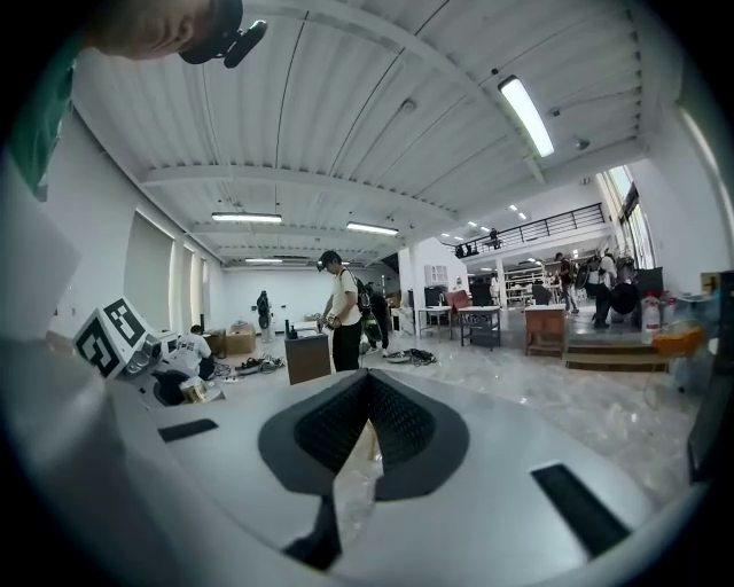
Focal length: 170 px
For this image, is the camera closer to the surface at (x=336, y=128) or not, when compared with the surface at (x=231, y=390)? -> Yes.
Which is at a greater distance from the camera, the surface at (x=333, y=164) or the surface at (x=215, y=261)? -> surface at (x=215, y=261)
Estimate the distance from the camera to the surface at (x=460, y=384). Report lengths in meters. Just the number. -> 1.85
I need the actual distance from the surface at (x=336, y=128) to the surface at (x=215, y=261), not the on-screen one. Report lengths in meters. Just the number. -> 5.80
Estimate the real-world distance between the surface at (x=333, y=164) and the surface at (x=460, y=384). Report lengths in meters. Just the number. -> 3.34
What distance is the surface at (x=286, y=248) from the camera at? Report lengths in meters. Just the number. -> 5.24
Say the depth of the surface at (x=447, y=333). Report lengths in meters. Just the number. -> 4.47
